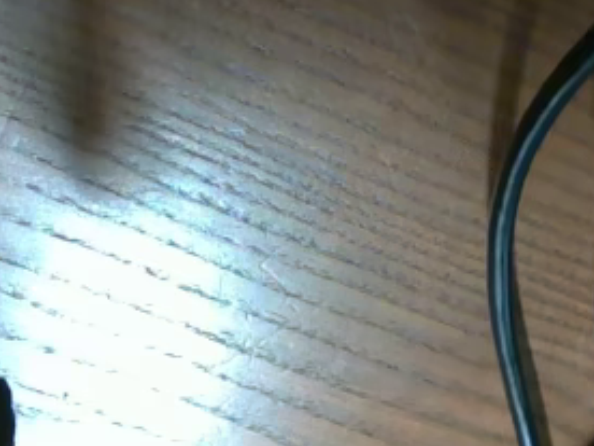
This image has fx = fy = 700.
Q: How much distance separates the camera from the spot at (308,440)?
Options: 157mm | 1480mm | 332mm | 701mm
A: 157mm
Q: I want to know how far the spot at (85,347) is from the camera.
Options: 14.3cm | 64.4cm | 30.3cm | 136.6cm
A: 14.3cm
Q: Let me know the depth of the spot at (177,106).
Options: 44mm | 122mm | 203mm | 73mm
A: 122mm
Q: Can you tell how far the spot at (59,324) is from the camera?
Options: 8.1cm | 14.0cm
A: 14.0cm
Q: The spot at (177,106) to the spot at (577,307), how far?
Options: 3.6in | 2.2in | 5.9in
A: 3.6in
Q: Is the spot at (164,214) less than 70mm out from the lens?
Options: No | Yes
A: No
